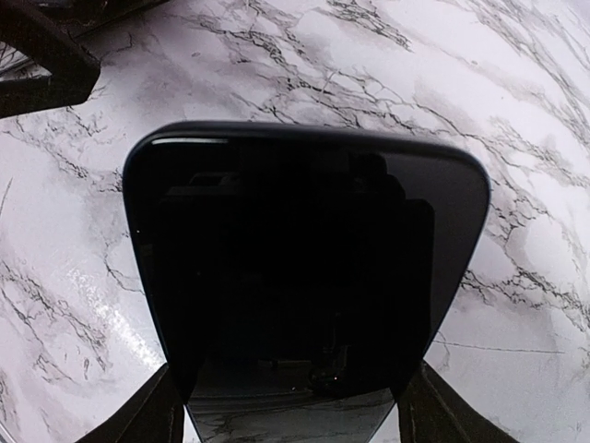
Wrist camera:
Prompt: Give me the depth of the phone at (304, 249).
Response: Somewhere near 67 mm.

Prompt: What distance separates pixel (447, 57) from the camera?
Response: Pixel (447, 57) sits about 190 mm away.

Prompt: What's the camera depth reading for pixel (485, 41)?
Response: Pixel (485, 41) sits about 199 mm away.

Prompt: Determine whether pixel (301, 364) is positioned at a distance of less than 200 mm from the camera. (Y/N)
Response: Y

Prompt: Work out how far pixel (91, 97) is from the camera's viewpoint.
Response: Maybe 169 mm.

